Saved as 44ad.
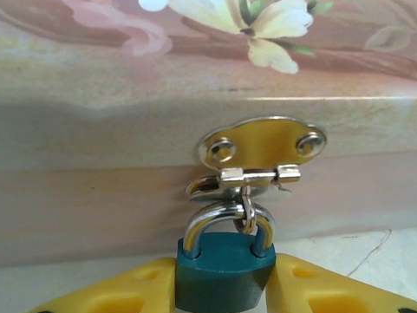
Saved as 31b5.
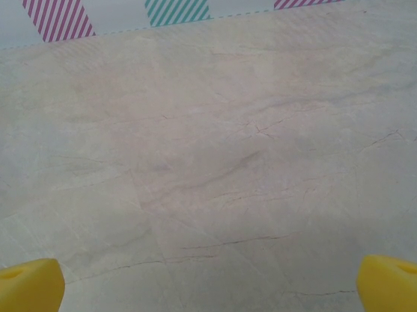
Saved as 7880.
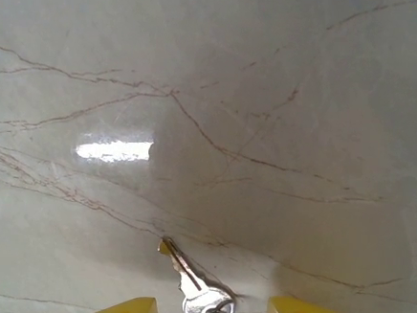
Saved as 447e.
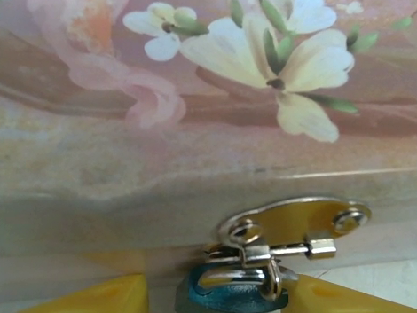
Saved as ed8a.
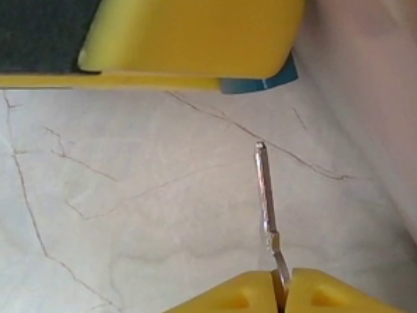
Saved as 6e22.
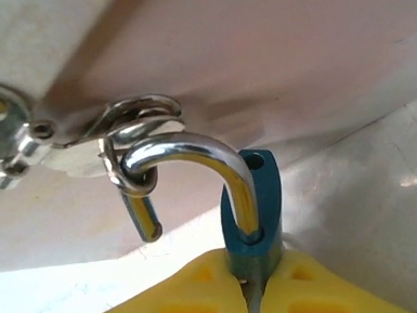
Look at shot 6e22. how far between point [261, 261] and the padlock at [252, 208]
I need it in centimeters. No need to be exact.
1 centimetre
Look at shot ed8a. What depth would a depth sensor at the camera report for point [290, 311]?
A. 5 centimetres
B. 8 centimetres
B
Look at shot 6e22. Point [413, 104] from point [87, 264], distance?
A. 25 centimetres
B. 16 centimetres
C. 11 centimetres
B
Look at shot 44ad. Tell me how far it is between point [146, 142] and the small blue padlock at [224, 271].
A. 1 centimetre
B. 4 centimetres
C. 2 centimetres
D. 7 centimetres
B
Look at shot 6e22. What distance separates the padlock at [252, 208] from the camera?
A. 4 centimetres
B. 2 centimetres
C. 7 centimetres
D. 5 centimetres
C
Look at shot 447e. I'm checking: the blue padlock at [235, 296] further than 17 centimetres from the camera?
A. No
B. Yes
A
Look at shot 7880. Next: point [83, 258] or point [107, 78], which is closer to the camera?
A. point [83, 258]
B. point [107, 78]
B
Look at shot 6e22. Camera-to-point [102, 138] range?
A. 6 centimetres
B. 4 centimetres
A
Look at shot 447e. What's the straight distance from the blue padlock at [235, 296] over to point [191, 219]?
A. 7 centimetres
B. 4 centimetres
B
